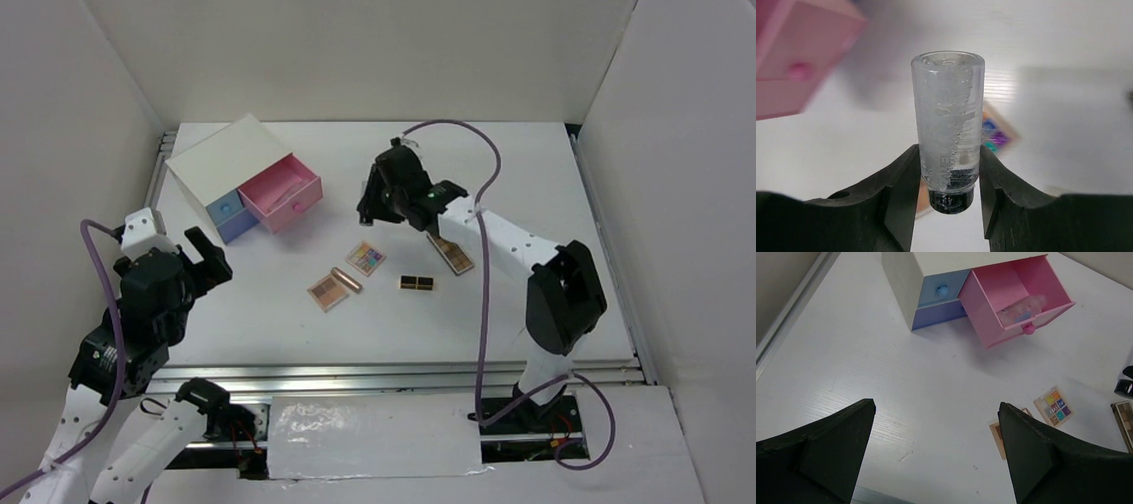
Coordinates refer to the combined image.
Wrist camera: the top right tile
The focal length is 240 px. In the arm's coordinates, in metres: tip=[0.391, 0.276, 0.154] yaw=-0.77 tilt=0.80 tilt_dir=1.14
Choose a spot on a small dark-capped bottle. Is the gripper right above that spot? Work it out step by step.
Small dark-capped bottle: at (948, 110)
Going straight down, the gripper lands at: (950, 151)
Gap right in the picture ≈ 0.014 m
Gap up in the picture ≈ 0.029 m
Picture right, in the arm's axes = (cos(yaw), sin(yaw)) = (cos(-0.77), sin(-0.77)) = (0.718, -0.696)
Picture up, in the arm's axes = (-sin(yaw), cos(yaw)) = (0.696, 0.718)
Move = gap right × picture right + gap up × picture up = 0.014 × (0.718, -0.696) + 0.029 × (0.696, 0.718) = (0.030, 0.011) m
Goal = tip + move = (0.391, 0.276) + (0.030, 0.011) = (0.421, 0.287) m
Length of the move = √(0.030² + 0.011²) = 0.032 m
Lined up (within 0.02 m)? 0.032 ≥ 0.02, so no
